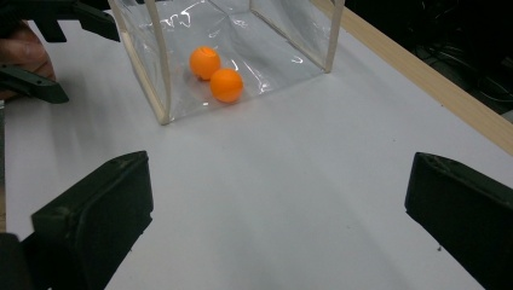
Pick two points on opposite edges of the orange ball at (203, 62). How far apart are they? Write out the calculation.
True size ≈ 4.0 cm
Endpoints: (194, 73), (215, 50)
Size in the image = √((215 - 194)² + (73 - 50)²) = 31 px
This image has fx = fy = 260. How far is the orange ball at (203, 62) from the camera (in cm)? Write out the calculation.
Depth = focal length · true size / size in the image = 260 · 4.0 / 31 = 33.5 cm
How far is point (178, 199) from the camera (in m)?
0.247
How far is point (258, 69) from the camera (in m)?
0.373
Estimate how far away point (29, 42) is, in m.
0.239
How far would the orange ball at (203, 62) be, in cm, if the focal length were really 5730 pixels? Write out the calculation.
Depth = focal length · true size / size in the image = 5730 · 4.0 / 31 = 739.4 cm
